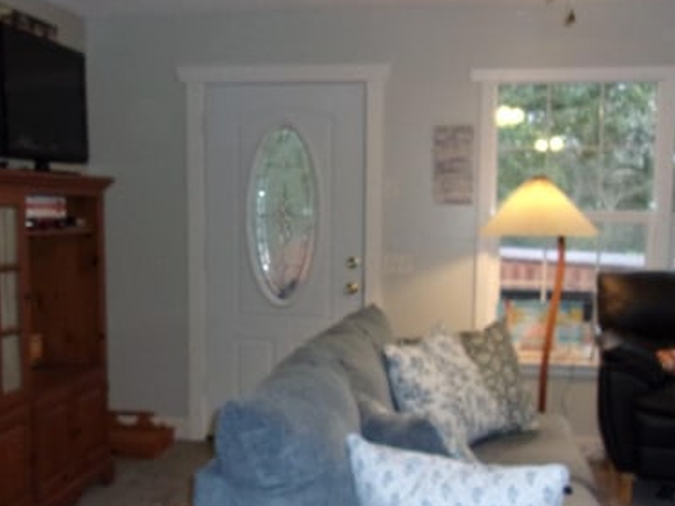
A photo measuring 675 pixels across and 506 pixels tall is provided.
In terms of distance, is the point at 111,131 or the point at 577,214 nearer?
the point at 577,214

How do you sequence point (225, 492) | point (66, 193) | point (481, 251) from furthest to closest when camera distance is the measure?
point (481, 251)
point (66, 193)
point (225, 492)

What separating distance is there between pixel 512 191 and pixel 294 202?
1.16 meters

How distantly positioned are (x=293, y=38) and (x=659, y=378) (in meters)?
2.50

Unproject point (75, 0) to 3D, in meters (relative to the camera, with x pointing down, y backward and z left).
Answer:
(-1.26, -4.57, 1.32)

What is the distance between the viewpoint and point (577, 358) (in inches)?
183

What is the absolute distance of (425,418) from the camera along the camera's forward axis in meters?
2.17

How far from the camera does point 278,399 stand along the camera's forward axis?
190 cm

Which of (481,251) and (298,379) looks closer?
(298,379)

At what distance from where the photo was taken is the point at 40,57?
3.84 meters

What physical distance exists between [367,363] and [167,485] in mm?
1827

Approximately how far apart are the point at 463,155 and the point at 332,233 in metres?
0.80

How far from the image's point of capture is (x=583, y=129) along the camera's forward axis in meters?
4.63

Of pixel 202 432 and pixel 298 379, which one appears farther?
pixel 202 432

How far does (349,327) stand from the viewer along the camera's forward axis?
305 centimetres

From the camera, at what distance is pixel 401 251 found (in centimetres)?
473

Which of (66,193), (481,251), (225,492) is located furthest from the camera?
(481,251)

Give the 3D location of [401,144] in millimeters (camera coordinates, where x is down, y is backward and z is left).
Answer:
(-566, -4693, -337)

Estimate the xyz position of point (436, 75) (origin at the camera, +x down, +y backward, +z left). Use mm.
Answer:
(-913, -4653, -510)

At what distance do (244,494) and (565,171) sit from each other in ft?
10.7

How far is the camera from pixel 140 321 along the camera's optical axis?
4968 millimetres

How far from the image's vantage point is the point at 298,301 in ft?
15.9

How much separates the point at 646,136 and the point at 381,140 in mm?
1354
